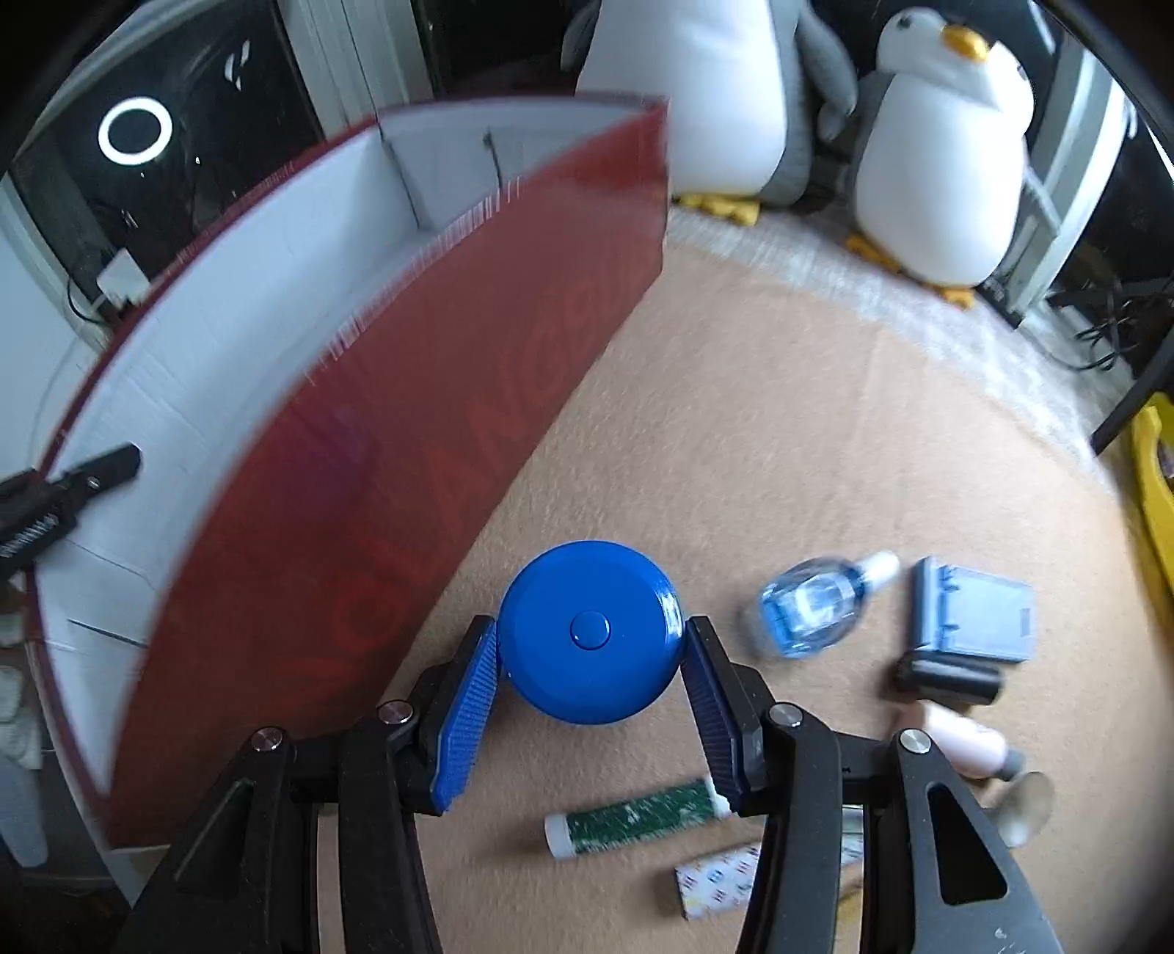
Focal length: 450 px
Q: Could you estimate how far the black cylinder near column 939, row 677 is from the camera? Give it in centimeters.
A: About 11.9 centimeters.
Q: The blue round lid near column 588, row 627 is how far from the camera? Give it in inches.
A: About 4.4 inches.
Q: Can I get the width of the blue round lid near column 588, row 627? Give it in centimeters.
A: About 4.8 centimeters.
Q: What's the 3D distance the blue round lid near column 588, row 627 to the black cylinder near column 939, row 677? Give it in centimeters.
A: About 13.1 centimeters.
